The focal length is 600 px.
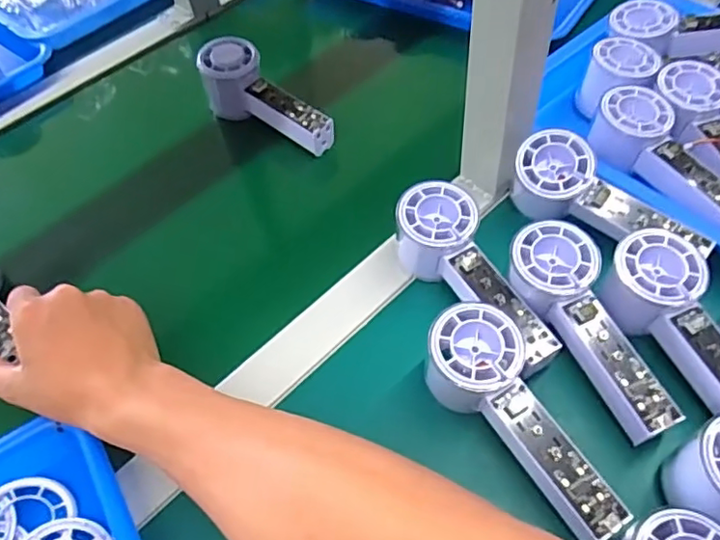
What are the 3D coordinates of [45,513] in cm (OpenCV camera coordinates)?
(-19.6, 15.2, 37.3)

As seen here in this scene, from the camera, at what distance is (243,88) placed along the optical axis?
576 millimetres

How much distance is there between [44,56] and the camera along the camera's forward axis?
67.4 centimetres

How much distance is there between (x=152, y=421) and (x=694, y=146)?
0.44 metres

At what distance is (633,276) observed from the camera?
0.39m

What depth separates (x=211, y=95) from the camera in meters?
0.59

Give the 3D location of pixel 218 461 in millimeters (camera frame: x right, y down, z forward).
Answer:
(-71, 97, 302)

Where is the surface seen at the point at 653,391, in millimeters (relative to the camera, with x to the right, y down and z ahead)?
(179, 74, 365)

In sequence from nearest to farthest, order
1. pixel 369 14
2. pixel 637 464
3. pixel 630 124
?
pixel 637 464 < pixel 630 124 < pixel 369 14

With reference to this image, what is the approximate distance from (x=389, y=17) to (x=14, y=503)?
62.0 cm

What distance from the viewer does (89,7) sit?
740 millimetres

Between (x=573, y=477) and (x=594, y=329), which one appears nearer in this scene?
(x=573, y=477)

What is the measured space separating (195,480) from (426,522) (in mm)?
129

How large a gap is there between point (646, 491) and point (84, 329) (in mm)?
358

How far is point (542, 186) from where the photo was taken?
0.45 m

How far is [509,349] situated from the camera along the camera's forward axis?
14.38 inches

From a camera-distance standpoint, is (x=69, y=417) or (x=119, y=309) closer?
(x=69, y=417)

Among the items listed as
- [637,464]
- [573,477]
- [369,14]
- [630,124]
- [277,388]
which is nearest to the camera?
[573,477]

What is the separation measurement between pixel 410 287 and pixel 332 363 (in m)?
0.09

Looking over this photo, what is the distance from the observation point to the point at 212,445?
1.015 ft

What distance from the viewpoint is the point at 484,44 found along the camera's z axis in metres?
0.41

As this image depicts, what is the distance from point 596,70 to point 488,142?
138mm

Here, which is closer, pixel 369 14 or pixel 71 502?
pixel 71 502
